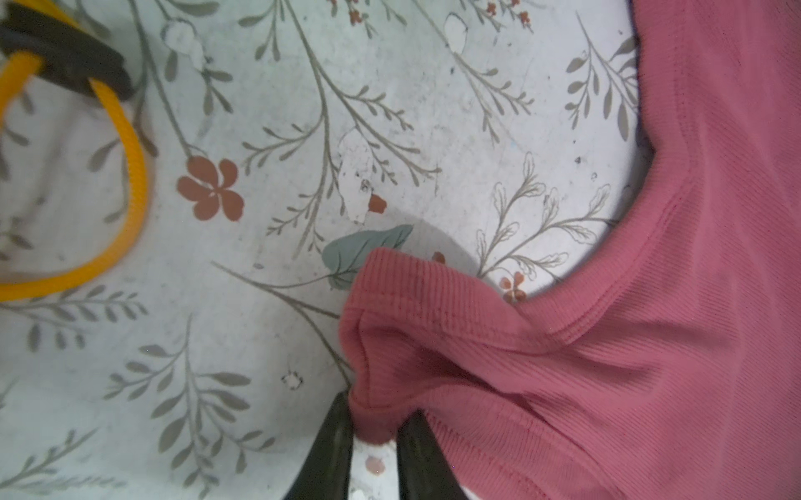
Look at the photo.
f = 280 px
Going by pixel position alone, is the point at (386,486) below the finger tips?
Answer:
Yes.
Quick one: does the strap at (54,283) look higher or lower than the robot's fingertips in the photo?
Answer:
The strap at (54,283) is higher in the photo.
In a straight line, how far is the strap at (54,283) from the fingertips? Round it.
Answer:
0.10 m away.
